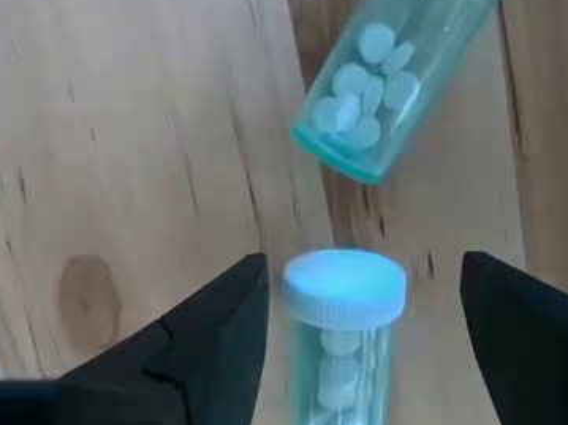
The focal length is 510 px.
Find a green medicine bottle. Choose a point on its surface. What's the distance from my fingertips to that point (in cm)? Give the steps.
Where the fingertips would meet: at (374, 273), depth ~ 10.9 cm
Green medicine bottle: at (342, 359), depth ~ 11.6 cm
Ahead = object depth - fingertip depth = 11.6 - 10.9 = 0.7 cm
Right of the fingertips ~ -0.6 cm
Down from the fingertips ~ 2.1 cm
Straight-line distance = sqrt(ahead**2 + right**2 + down**2) = sqrt(0.7**2 + (-0.6)**2 + 2.1**2) = 2.3 cm
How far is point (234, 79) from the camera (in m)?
0.119
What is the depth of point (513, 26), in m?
0.114
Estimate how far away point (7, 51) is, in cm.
12.0
